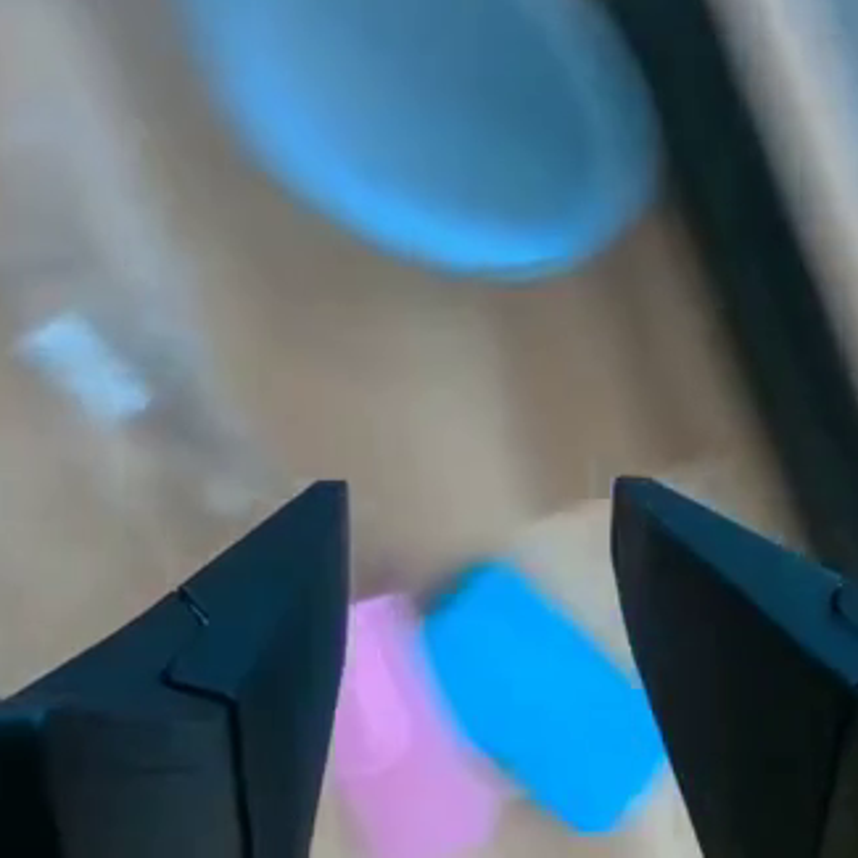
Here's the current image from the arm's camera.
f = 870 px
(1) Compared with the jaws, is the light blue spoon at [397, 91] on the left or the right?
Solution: Pretty sure it's left.
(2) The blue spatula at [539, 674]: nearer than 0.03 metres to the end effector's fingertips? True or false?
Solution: False.
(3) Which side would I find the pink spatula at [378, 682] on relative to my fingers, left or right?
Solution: Should be left.
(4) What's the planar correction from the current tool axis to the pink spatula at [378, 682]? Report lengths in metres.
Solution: To center the pink spatula at [378, 682] on the tool axis, the gripper moves 0.018 metres left and 0.061 metres down.
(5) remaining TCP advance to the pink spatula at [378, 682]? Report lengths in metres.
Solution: About 0.042 metres.
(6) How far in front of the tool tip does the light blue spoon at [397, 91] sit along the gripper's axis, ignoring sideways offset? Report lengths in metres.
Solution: 0.069 metres in the pointing direction.
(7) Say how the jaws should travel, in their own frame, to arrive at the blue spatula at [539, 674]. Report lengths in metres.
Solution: The gripper should go 0.014 metres right, 0.062 metres down and 0.047 metres forward.
